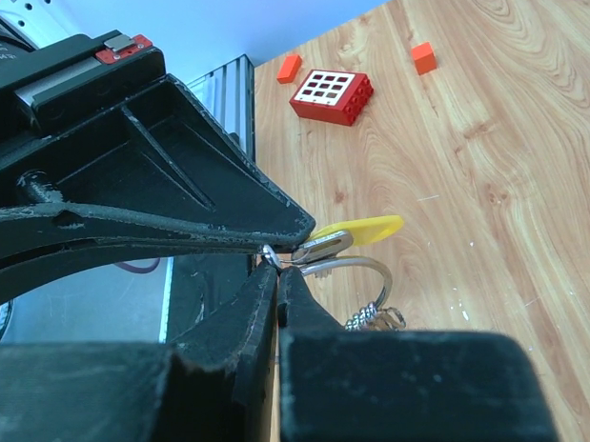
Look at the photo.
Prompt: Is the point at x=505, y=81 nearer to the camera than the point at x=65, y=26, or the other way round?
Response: point at x=505, y=81

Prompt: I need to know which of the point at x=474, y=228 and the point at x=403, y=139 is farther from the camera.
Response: point at x=403, y=139

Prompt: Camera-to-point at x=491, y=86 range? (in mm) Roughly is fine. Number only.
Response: 468

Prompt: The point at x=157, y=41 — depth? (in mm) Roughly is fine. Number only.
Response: 730

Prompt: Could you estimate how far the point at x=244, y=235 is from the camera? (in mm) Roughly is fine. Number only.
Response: 142

